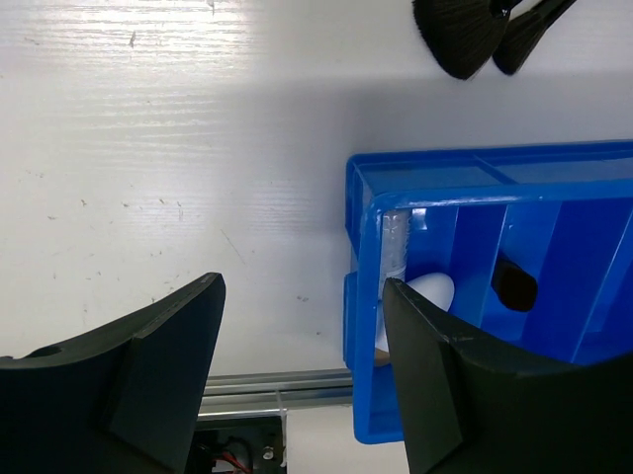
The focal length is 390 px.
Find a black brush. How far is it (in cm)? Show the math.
Position in the image: (526, 30)
Endpoints: (516, 17), (540, 37)
Span in pixels = sqrt((540 - 516)**2 + (37 - 17)**2) = 31 px
True span ~ 2.0 cm
Depth = focal length * true span / span in pixels = 390 * 2.0 / 31 = 25.2 cm
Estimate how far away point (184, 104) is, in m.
0.238
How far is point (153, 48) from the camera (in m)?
0.223
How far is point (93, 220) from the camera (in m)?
0.268
